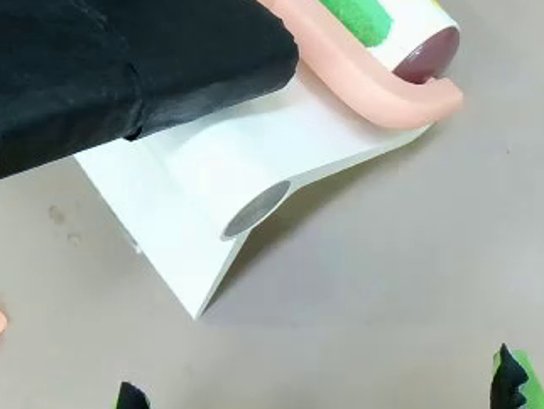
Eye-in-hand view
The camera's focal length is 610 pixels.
In camera coordinates, the point at 543,19 has a depth of 0.239m.
Of the point at 259,103 and the point at 7,19, the one farther from the camera is the point at 259,103.
Looking through the camera, the point at 426,269 is about 0.233m away.
Measured point to point, the point at 237,51 and the point at 17,245 are 0.173m apart.
Depth comparison of the point at 237,51 and the point at 17,245: the farther is the point at 17,245.
The camera is separated from the point at 195,340 by 0.244m.
